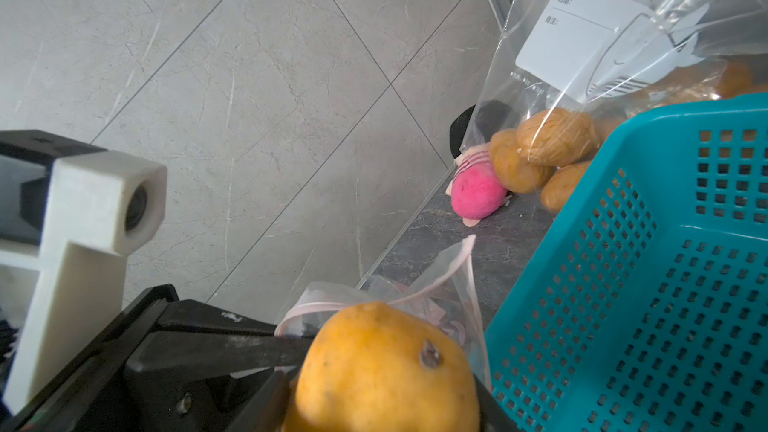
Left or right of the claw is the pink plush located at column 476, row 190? right
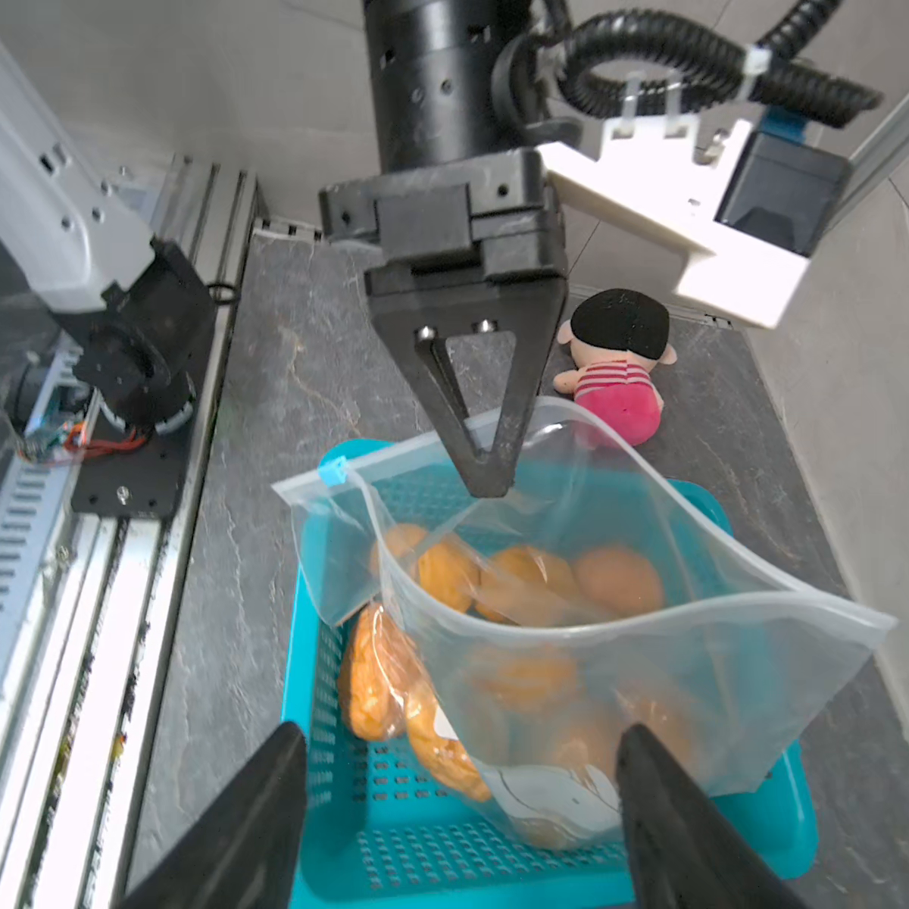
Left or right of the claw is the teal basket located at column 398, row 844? left
